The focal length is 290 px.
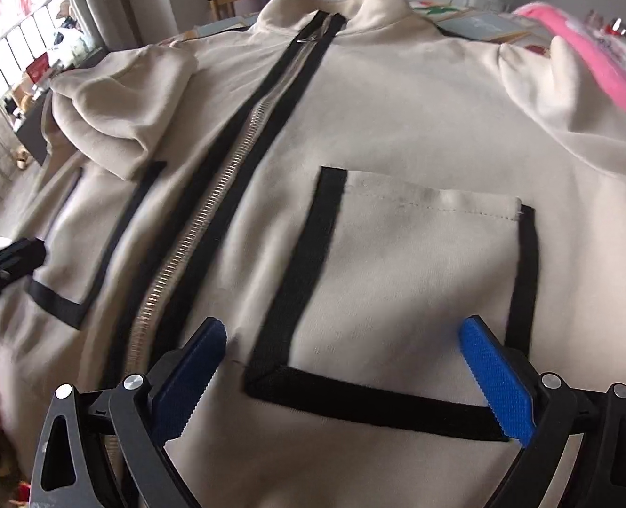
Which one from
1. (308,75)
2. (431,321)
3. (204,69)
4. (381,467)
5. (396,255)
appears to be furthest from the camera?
(204,69)

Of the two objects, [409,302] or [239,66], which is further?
[239,66]

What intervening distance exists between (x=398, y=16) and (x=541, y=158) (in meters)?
0.219

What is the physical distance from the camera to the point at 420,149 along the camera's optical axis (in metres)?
0.164

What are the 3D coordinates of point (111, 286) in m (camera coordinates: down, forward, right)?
(0.019, 0.129, -0.110)

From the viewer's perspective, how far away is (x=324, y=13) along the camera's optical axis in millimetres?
263

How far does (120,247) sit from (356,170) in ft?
0.480

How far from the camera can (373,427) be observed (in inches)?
3.86

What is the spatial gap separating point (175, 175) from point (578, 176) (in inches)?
11.11

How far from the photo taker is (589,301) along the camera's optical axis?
0.103 m

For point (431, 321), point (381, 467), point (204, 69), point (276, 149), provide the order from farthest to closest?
point (204, 69) → point (276, 149) → point (431, 321) → point (381, 467)

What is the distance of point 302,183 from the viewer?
160 mm

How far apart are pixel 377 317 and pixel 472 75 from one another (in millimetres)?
227

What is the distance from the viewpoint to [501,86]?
17.8 cm

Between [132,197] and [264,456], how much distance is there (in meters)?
0.167

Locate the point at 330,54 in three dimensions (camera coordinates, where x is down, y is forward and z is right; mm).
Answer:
(-182, 220, 11)

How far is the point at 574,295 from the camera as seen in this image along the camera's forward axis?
10.8 cm

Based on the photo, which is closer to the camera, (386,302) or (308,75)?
(386,302)

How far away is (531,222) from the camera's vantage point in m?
0.132

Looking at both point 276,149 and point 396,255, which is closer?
point 396,255

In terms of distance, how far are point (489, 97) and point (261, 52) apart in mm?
216

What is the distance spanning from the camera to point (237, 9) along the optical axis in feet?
3.640

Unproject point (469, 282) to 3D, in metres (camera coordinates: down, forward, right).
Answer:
(0.015, 0.126, 0.076)
